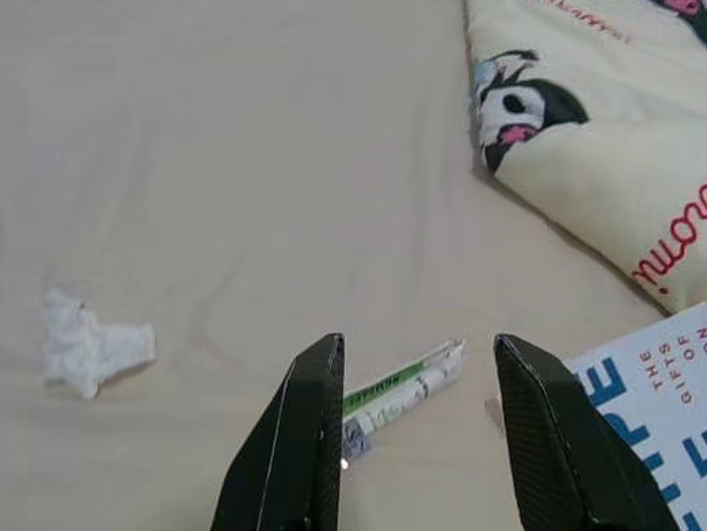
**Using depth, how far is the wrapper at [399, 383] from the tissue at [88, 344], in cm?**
A string stretched from the wrapper at [399, 383] to the tissue at [88, 344] would measure 21.2 cm.

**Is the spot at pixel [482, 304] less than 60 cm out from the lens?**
yes

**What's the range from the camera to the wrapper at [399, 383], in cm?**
From the lens, the wrapper at [399, 383] is about 38.6 cm away.

